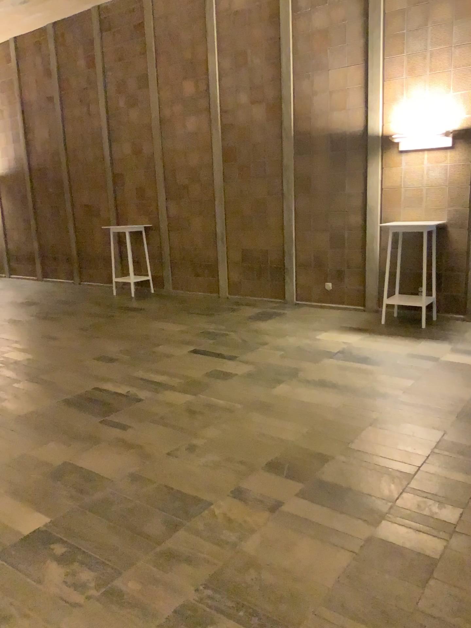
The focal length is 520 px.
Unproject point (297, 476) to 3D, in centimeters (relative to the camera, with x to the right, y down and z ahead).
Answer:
(35, 94, 289)

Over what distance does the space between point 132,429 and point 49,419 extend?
26.7 inches

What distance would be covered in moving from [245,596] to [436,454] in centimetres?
157

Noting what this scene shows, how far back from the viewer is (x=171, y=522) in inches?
99.3

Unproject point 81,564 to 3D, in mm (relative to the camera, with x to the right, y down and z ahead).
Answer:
(-662, 1108, 2246)

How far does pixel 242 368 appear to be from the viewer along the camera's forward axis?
4.77 m

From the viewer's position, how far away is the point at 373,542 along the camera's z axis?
91.6 inches

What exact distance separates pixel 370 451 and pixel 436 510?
63cm

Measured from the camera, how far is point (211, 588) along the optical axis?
2.06 m

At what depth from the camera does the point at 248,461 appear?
307 cm

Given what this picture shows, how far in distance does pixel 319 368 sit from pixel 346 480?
1.91 metres

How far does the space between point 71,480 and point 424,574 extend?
1875mm

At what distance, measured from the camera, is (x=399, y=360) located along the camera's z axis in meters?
4.83

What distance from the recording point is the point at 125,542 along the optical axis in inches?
93.9

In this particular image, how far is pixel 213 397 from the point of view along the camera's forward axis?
161 inches

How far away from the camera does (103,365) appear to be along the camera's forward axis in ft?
16.0

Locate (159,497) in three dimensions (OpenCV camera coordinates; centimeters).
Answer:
(-39, 100, 273)

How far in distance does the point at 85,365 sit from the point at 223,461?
89.0 inches
